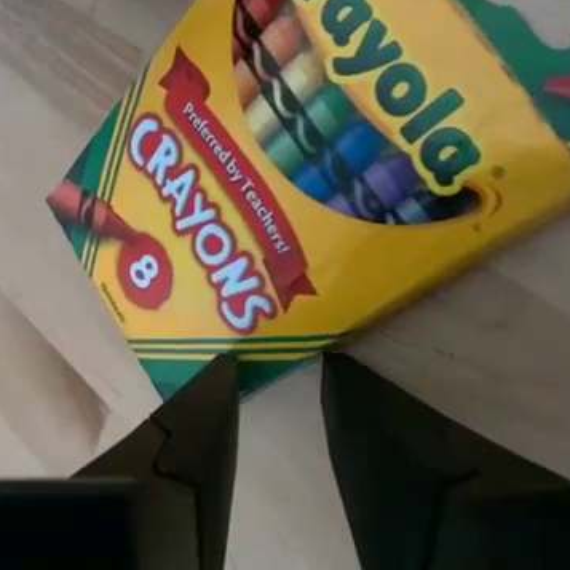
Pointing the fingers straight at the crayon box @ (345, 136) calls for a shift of 0.8 cm to the right and 4.9 cm up.
